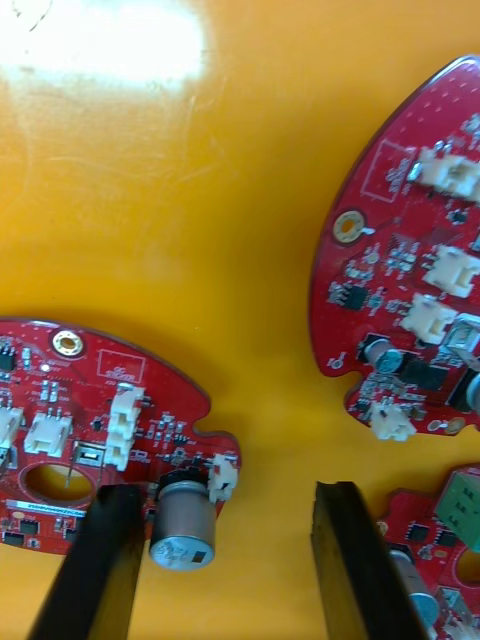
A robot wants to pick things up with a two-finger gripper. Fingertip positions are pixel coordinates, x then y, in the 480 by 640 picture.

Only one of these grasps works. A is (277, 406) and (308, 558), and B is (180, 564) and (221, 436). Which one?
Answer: B

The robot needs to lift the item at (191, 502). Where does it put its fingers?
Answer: [[97, 500], [277, 504]]

